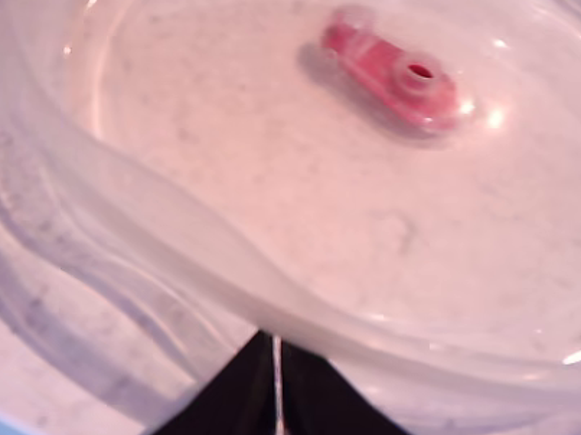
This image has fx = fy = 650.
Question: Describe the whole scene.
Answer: A clear plastic container with a curved rim sits on a pale, speckled surface, seen close up from above. A small glossy pinkish-red piece with a raised round opening lies inside it. Dark gripper tips show at the bottom edge, and a bit of light blue is visible in the lower left corner.

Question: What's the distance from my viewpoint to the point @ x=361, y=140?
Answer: roughly 8.9 inches

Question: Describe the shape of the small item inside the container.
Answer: Elongated, with rounded ends

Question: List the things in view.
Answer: A clear plastic container, a small pinkish-red piece, a pale speckled surface and dark gripper tips are in view.

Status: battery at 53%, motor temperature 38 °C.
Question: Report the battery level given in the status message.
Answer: 53%

